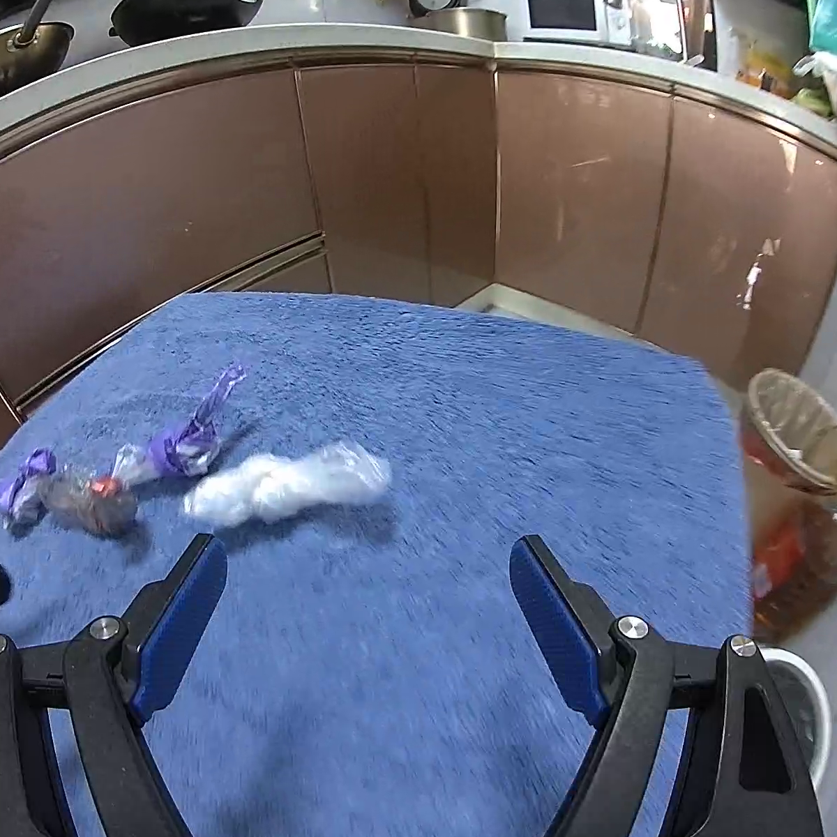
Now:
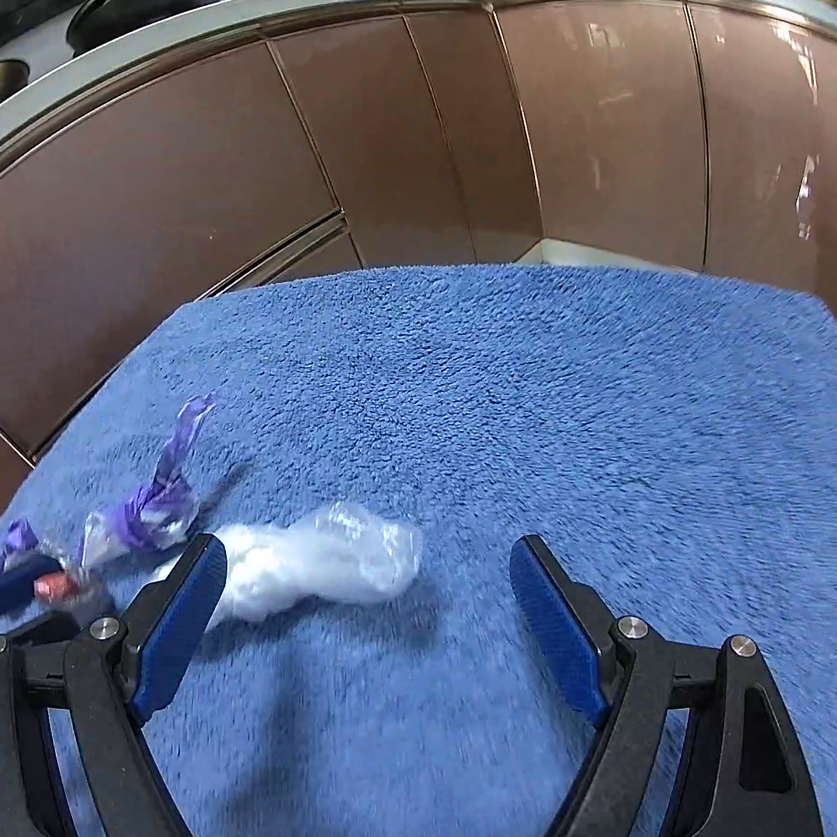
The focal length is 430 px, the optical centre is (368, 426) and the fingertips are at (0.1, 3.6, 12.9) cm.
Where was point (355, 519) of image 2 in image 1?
[353, 452]
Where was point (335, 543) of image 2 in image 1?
[339, 465]
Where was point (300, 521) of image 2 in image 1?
[307, 455]
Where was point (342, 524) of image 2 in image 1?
[345, 456]
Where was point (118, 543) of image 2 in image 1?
[152, 468]
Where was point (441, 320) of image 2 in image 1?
[405, 343]
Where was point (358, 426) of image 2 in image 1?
[341, 407]
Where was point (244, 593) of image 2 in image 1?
[269, 498]
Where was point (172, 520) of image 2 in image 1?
[201, 454]
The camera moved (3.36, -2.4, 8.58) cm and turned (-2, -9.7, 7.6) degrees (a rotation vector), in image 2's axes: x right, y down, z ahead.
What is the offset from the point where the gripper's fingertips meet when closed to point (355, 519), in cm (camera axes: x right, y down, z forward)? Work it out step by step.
Match in image 1: (353, 452)
Lens distortion: small
With the camera's turn undone = (353, 452) rotated by (2, 9.7, -7.6) degrees = (429, 434)
Parallax in y = 434 - 519 = -85 px
Pixels from centre = 434 - 426 = 8 px
Depth = (focal length × move down - pixels from centre × move ahead) / parallax = (430 × (-2.4) - 8 × 8.58) / (-85) = (-1032 - 68.64) / (-85) = -1100.64 / (-85) = 12.9 cm
Right of the camera = (x - centre x) × depth / focal length = (355 - 368) × 12.9 / 430 = -0.4 cm
Down from the camera = (y - centre y) × depth / focal length = (519 - 426) × 12.9 / 430 = 2.8 cm
From the fingertips = (right, down, depth) - fingertips = (-0.4, 2.8, 12.9) - (0.1, 3.6, 12.9) = (-0.5, -0.8, 0.0) cm
Between the fingers? yes
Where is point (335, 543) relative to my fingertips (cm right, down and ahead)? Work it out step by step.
Match in image 1: (339, 465)
Lens distortion: small
With the camera's turn undone = (339, 465) rotated by (2, 9.7, -7.6) degrees = (416, 449)
Parallax in y = 449 - 543 = -94 px
Pixels from centre = 449 - 426 = 23 px
Depth = (focal length × move down - pixels from centre × move ahead) / parallax = (430 × (-2.4) - 23 × 8.58) / (-94) = (-1032 - 197.34) / (-94) = -1229.34 / (-94) = 13.1 cm
Right of the camera = (x - centre x) × depth / focal length = (335 - 368) × 13.1 / 430 = -1.0 cm
Down from the camera = (y - centre y) × depth / focal length = (543 - 426) × 13.1 / 430 = 3.6 cm
From the fingertips = (right, down, depth) - fingertips = (-1.0, 3.6, 13.1) - (0.1, 3.6, 12.9) = (-1.1, 0.0, 0.2) cm
Between the fingers? yes
